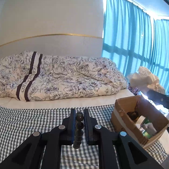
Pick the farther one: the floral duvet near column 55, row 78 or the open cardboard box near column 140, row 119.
Farther: the floral duvet

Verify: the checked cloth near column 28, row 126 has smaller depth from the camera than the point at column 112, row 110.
Yes

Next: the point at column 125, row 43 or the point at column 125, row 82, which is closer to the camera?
The point at column 125, row 82 is nearer the lens.

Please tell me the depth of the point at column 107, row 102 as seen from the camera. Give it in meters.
The camera is 0.614 metres from the point at column 107, row 102.

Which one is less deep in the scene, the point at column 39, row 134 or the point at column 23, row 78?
The point at column 39, row 134 is nearer the lens.

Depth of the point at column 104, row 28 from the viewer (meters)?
Depth: 1.243 metres.

